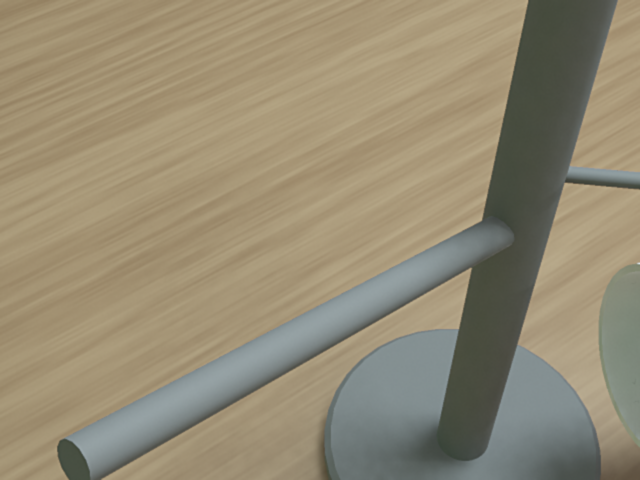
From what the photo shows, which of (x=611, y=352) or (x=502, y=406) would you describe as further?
(x=502, y=406)

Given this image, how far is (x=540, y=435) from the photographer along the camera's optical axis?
1.615 feet

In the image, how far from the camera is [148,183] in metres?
0.616

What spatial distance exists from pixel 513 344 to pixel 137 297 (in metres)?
0.231

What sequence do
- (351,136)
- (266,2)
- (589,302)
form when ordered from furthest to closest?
(266,2) → (351,136) → (589,302)

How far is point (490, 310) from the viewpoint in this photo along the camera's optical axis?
39.4cm

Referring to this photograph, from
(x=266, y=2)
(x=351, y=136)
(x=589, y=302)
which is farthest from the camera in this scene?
(x=266, y=2)

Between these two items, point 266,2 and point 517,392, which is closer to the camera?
point 517,392

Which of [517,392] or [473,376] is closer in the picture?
[473,376]

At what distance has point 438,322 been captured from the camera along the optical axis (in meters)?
0.553

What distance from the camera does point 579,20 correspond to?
11.35 inches

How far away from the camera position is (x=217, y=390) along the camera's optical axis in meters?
0.259

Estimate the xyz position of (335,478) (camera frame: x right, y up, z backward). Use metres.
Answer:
(0.007, -0.112, -0.477)

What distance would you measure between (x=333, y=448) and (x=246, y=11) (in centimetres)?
36.4

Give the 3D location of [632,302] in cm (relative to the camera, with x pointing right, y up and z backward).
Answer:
(12.8, -2.6, -41.5)

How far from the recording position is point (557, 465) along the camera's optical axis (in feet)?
1.581

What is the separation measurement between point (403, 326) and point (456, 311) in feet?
0.103

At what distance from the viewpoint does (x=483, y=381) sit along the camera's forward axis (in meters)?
0.430

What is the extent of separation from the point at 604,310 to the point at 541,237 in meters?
0.069

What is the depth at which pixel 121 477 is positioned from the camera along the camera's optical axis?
488mm

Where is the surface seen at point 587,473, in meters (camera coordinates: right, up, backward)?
(0.126, -0.110, -0.479)

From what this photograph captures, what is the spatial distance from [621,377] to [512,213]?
0.362 feet

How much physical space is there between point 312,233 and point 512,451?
178 mm
